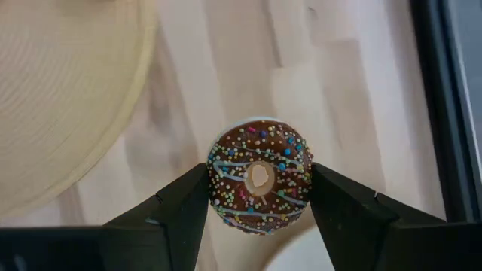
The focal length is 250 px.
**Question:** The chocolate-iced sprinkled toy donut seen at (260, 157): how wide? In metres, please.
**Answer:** 0.040 m

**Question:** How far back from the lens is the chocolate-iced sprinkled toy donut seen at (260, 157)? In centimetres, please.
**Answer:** 9.5 cm

